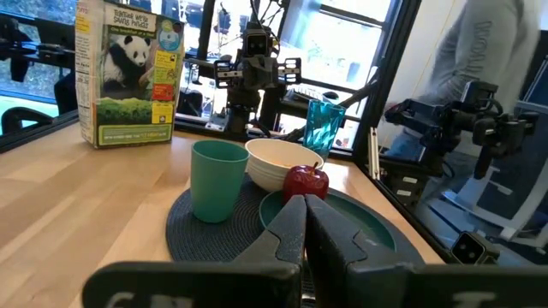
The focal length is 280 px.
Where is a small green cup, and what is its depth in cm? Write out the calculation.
Location: (217, 152)
Opposite edges: (210, 221), (222, 141)
Size in the image = √((222 − 210)² + (221 − 141)²) = 81 px
Actual size ≈ 11.8 cm
Distance from the camera = focal length × actual size / size in the image = 280 × 11.8 / 81 = 40.8 cm
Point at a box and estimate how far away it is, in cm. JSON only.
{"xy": [130, 39], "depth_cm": 50.6}
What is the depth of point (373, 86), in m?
0.747
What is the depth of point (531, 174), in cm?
145.2
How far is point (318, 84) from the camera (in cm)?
361.0
